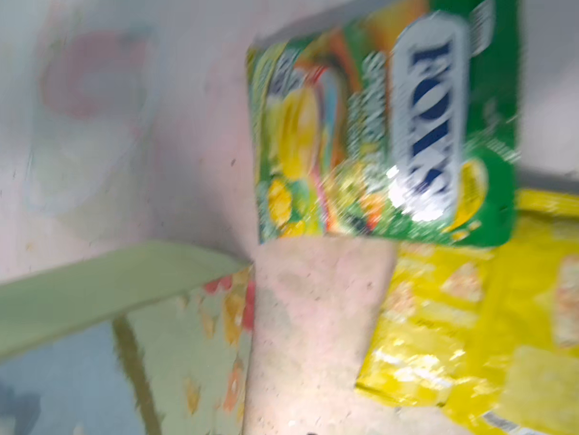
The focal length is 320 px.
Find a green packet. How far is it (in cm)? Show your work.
Location: (385, 98)
Opposite edges: (249, 100), (517, 106)
Size in the image = sqrt((517 - 249)**2 + (106 - 100)**2) = 268 px
Real size ~ 15.5 cm
Depth = focal length * real size / size in the image = 320 * 15.5 / 268 = 18.5 cm
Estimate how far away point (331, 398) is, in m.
0.261
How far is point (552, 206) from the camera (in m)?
0.169
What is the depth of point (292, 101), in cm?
20.9
